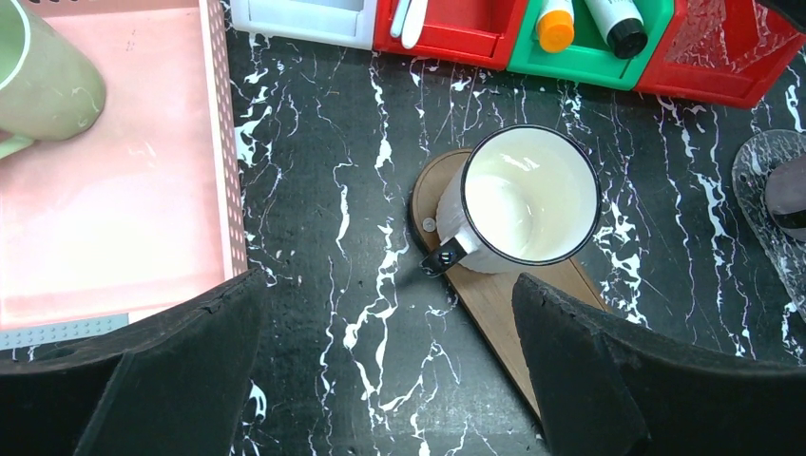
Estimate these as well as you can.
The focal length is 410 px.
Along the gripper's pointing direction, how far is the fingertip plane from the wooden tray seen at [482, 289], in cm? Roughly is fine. 9cm ahead.
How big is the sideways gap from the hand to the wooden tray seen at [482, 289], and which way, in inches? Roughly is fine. 3in to the right, more or less.
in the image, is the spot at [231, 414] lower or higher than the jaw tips In the image, the spot at [231, 414] appears lower than the jaw tips.
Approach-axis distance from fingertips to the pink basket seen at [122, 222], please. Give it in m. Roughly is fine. It's 0.14m.
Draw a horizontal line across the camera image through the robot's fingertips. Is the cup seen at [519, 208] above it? Yep.
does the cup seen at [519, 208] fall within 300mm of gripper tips Yep
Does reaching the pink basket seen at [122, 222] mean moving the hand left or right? Left for the pink basket seen at [122, 222].
